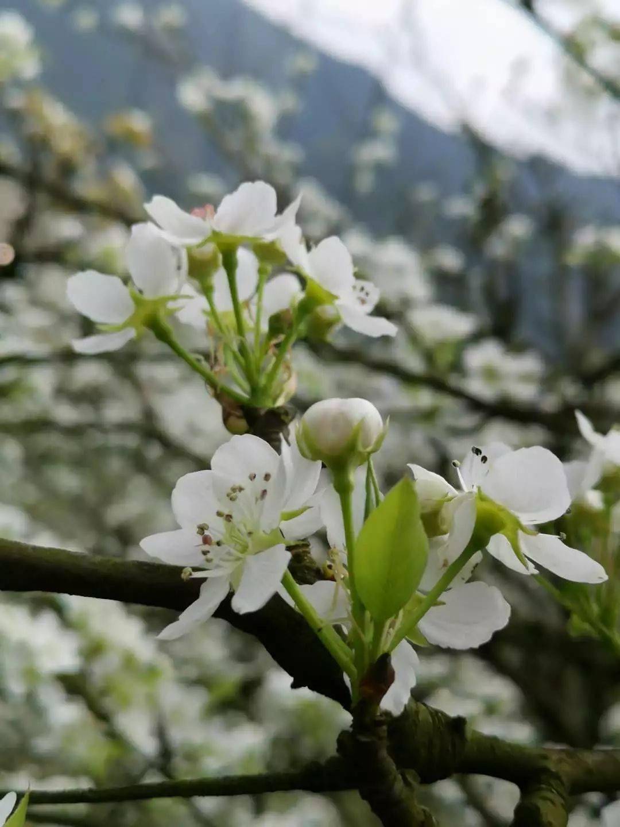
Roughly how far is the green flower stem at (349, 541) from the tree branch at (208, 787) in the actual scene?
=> 53 mm
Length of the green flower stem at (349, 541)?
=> 35 mm
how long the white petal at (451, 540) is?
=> 19 mm
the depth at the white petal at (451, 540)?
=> 213 mm
